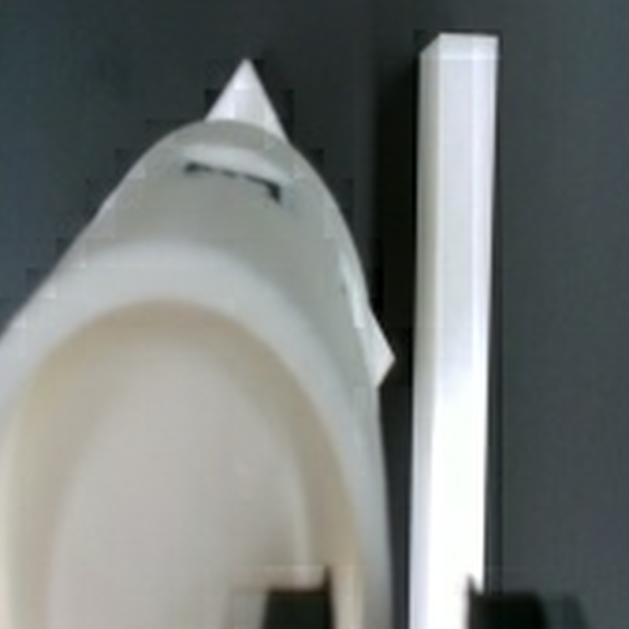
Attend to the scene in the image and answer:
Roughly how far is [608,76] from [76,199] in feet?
0.69

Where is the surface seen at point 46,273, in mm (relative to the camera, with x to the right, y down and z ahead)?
(-98, -8, 225)

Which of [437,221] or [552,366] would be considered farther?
[552,366]

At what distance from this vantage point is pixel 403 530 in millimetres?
238

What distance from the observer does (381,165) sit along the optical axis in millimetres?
230

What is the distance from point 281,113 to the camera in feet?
0.74

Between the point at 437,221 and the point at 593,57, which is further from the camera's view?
the point at 593,57

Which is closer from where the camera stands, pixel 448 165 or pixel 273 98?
pixel 448 165

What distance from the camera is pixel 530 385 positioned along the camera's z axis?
9.44 inches

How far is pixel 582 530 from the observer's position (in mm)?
245

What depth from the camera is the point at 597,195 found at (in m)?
0.24

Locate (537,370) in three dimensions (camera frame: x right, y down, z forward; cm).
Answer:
(9.3, 1.3, 24.0)

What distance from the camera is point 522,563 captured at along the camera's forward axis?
245 millimetres

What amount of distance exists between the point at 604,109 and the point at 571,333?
53 millimetres

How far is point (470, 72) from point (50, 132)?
0.495 feet

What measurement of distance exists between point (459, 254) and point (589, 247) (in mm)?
73

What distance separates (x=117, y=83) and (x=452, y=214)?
124mm

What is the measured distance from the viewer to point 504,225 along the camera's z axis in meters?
0.23

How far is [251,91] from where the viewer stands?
0.22 meters

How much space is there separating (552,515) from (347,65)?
137 mm

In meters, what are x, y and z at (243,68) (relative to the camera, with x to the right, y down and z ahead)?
(-0.026, -0.051, 0.220)
